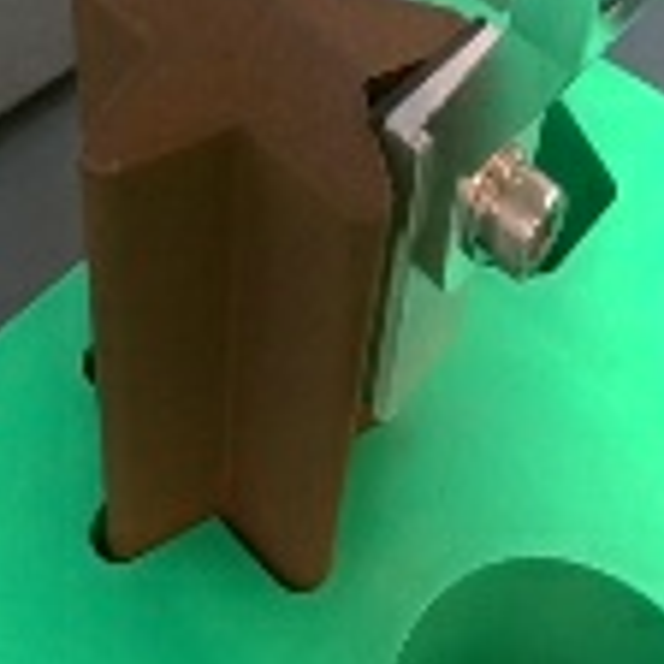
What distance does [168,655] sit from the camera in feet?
0.454

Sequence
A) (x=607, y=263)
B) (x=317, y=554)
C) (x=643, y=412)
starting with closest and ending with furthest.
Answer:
(x=317, y=554)
(x=643, y=412)
(x=607, y=263)

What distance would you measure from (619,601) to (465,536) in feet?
0.085

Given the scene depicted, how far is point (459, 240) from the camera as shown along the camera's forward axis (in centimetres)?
12.0

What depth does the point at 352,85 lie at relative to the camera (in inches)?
4.73

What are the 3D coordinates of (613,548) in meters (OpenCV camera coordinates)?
(0.046, 0.027, 0.154)

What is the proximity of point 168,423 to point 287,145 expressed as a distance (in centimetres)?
3.9

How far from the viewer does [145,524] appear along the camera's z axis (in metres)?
0.143

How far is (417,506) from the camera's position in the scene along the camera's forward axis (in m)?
0.157

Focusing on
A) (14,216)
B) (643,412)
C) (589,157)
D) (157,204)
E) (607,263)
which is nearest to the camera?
(157,204)

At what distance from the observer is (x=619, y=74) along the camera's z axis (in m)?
0.227

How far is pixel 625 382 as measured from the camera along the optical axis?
174 mm

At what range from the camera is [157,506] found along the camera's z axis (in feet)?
0.464

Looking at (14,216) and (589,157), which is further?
(14,216)

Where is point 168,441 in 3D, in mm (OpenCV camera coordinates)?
(-24, 12, 135)

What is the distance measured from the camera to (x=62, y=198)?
273 mm

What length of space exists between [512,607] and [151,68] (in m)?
0.091

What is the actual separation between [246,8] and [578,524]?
8.2 cm

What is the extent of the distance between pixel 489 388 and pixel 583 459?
1.9 cm

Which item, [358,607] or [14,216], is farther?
[14,216]

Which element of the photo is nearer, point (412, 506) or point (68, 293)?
point (412, 506)

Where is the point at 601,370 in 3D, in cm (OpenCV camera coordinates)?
(4.9, 0.6, 17.6)
